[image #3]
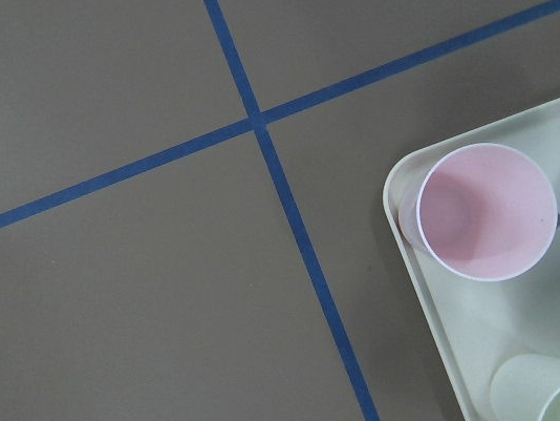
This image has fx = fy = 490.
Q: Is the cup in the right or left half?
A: right
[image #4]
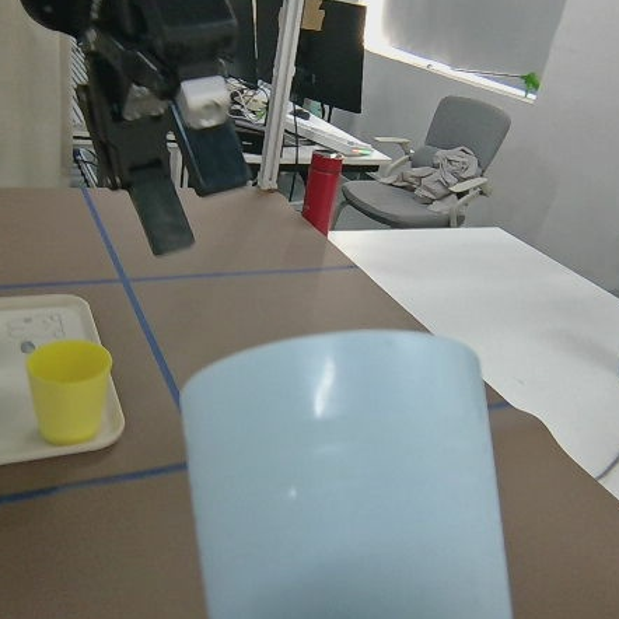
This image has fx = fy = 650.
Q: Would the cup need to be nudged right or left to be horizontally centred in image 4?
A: right
